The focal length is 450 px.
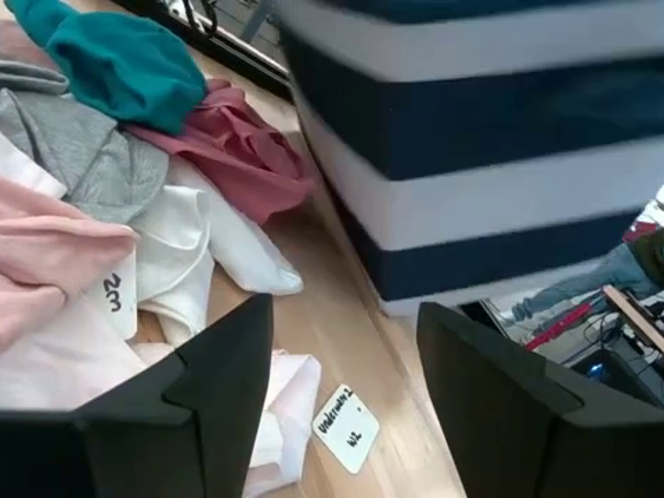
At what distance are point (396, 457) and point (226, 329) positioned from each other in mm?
233

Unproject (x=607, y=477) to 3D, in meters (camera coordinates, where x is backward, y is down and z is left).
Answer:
(-0.051, 0.025, -0.030)

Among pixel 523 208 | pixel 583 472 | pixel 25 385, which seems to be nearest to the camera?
pixel 583 472

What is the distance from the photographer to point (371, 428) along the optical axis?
0.914 feet

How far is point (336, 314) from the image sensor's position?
34.3 cm

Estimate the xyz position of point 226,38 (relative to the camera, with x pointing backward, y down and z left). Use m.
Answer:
(-0.599, -0.288, 0.145)

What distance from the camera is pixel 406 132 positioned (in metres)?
0.234

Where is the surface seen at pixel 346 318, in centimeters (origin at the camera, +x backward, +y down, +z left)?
(-34.9, 5.4, -1.0)

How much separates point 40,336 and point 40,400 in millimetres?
22

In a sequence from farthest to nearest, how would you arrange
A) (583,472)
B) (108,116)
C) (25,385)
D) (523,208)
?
1. (523,208)
2. (108,116)
3. (25,385)
4. (583,472)

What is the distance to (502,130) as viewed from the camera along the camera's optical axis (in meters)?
0.245

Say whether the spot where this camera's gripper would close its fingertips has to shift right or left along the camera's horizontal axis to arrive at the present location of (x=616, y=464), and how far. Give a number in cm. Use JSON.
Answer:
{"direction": "right", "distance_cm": 2.9}

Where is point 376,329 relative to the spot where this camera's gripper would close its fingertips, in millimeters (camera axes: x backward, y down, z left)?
(-258, 47, -34)

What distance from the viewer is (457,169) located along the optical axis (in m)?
0.259

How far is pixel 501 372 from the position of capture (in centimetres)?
7.1

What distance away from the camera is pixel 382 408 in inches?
11.87

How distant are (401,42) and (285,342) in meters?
0.180

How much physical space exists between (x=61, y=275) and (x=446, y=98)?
187mm

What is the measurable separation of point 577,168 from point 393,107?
12.8 cm

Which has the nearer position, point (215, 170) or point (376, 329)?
point (215, 170)

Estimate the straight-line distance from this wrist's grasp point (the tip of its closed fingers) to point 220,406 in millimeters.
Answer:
49

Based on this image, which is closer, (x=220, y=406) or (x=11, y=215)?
(x=220, y=406)

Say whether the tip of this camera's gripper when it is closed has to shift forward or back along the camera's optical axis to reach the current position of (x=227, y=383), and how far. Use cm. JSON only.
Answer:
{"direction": "back", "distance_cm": 4.2}

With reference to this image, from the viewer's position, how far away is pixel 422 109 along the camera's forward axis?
8.90 inches

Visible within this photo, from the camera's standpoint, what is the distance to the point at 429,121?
0.232 m

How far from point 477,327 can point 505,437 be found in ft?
0.073

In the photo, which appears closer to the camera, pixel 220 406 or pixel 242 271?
pixel 220 406
